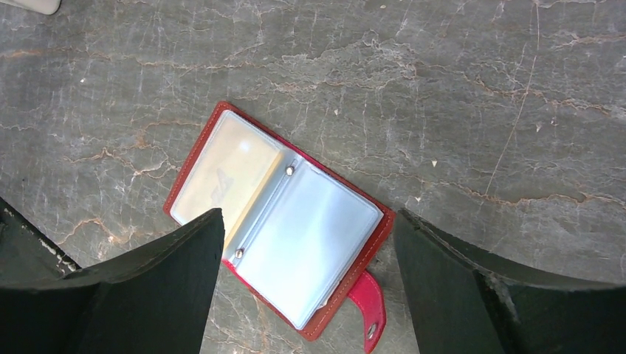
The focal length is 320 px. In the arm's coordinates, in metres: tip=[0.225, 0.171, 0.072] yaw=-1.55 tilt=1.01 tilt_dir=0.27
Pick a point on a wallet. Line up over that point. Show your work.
Wallet: pixel (307, 228)
Going straight down, the gripper lands at: (341, 211)
Error right in the image ≈ -0.023 m
Error up in the image ≈ -0.012 m
Image right, in the arm's axes = (cos(yaw), sin(yaw)) = (cos(-1.55), sin(-1.55)) = (0.021, -1.000)
Image up, in the arm's axes = (-sin(yaw), cos(yaw)) = (1.000, 0.021)
Move = error right × image right + error up × image up = -0.023 × (0.021, -1.000) + (-0.012) × (1.000, 0.021) = (-0.012, 0.023) m
Target = tip + move = (0.225, 0.171) + (-0.012, 0.023) = (0.213, 0.194) m
Length of the move = √((-0.012)² + 0.023²) = 0.026 m
Already lined up (within 0.02 m)? 0.026 ≥ 0.02, so no
